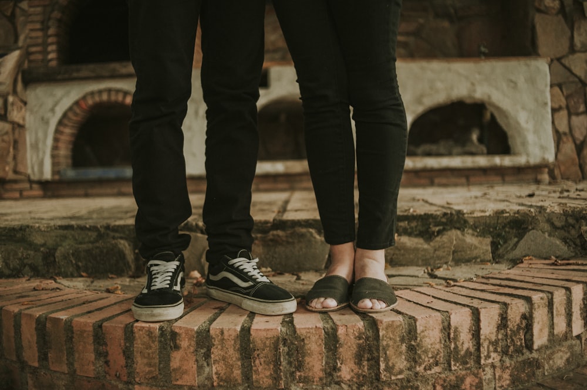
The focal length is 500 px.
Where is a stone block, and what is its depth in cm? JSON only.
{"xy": [95, 258], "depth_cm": 141.1}
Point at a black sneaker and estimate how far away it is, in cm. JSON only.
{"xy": [248, 287], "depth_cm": 104.6}
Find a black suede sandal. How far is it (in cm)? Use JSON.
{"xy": [373, 293], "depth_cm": 101.2}
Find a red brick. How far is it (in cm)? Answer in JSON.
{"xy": [535, 309], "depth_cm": 101.8}
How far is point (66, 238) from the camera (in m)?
1.424
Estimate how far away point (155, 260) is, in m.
1.072
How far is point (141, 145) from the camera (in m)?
1.045
